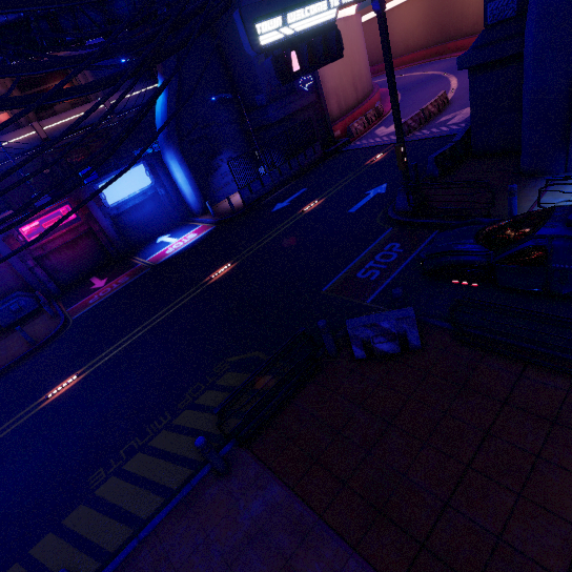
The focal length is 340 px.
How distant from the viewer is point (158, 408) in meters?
9.12

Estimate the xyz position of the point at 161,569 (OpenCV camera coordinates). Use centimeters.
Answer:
(-213, 485, 547)

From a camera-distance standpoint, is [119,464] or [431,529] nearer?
[431,529]

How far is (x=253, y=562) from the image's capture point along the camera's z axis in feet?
16.8

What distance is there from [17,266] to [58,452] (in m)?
14.8

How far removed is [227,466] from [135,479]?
2.53m

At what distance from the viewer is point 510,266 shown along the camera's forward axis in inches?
291

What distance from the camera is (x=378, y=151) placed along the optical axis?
21.9 m

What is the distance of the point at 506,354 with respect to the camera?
6623 millimetres

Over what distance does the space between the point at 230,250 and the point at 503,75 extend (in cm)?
1307

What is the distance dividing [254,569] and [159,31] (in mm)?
7730

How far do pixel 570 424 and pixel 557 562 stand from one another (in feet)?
6.76

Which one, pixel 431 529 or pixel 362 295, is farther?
pixel 362 295

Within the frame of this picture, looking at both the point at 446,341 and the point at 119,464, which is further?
the point at 119,464

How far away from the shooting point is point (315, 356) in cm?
842

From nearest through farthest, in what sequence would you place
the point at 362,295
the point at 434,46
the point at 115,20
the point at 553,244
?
the point at 553,244, the point at 362,295, the point at 115,20, the point at 434,46

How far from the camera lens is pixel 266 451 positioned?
21.9 feet

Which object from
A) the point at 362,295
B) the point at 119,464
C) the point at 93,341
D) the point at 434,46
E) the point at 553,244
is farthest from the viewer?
the point at 434,46

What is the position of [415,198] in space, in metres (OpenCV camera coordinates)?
(4.89, -3.28, 13.01)

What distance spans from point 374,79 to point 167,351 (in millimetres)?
59097

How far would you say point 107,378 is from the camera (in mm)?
11273

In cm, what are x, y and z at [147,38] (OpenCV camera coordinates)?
(-172, -306, 429)

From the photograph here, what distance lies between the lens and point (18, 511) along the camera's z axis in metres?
7.78
